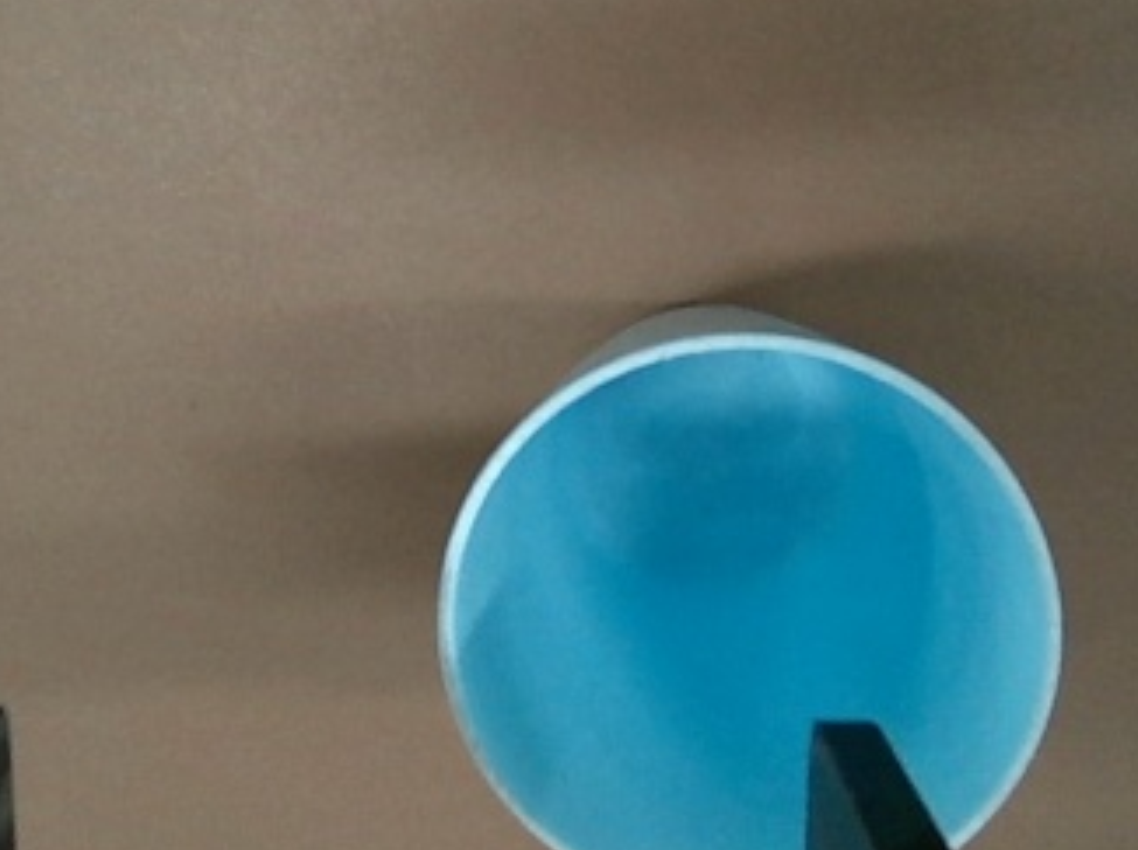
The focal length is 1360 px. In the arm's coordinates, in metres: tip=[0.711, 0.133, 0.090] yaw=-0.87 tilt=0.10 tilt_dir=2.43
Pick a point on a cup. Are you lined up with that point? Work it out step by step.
Cup: at (747, 536)
Where the gripper would land: (492, 552)
Error right in the image ≈ 0.047 m
Error up in the image ≈ 0.005 m
Image right, in the arm's axes = (cos(yaw), sin(yaw)) = (cos(-0.87), sin(-0.87)) = (0.645, -0.764)
Image up, in the arm's axes = (-sin(yaw), cos(yaw)) = (0.764, 0.645)
Move = error right × image right + error up × image up = 0.047 × (0.645, -0.764) + 0.005 × (0.764, 0.645) = (0.034, -0.033) m
Goal = tip + move = (0.711, 0.133) + (0.034, -0.033) = (0.745, 0.100) m
Distance to move = √(0.034² + (-0.033)²) = 0.047 m
Lined up (within 0.02 m)? 0.047 ≥ 0.02, so no
